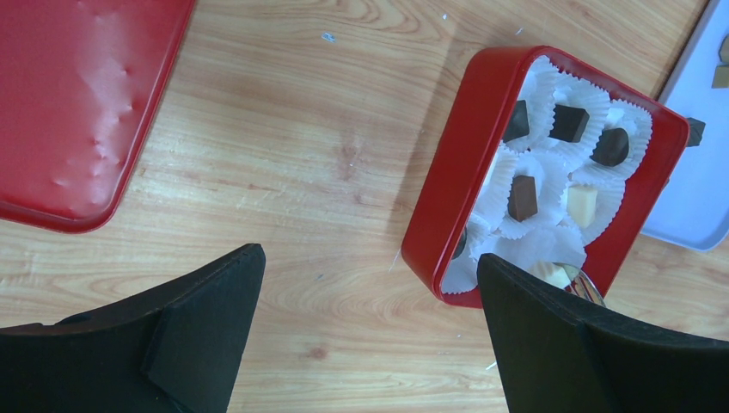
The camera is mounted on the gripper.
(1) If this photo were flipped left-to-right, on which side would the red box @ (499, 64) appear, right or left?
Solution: left
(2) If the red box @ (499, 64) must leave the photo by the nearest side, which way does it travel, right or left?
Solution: right
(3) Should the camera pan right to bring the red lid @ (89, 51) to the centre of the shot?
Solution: no
